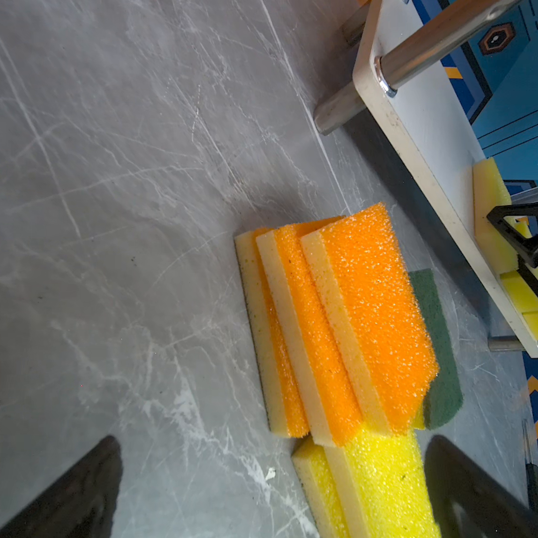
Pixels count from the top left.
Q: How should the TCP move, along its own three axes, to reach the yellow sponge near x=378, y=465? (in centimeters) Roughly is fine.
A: right: 6 centimeters, down: 9 centimeters, forward: 6 centimeters
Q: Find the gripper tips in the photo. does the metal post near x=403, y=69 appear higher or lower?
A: higher
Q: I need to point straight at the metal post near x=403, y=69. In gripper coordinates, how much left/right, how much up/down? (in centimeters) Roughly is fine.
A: right: 10 centimeters, up: 11 centimeters
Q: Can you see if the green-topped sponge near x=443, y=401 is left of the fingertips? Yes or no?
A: no
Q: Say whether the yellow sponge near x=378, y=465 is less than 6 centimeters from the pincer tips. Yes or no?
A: no
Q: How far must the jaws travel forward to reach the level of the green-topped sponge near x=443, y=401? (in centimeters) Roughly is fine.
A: 11 centimeters
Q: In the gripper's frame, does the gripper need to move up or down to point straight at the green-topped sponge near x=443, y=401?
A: down
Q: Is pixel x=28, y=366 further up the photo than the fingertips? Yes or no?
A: yes
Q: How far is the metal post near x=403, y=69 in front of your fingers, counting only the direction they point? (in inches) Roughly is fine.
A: 8 inches
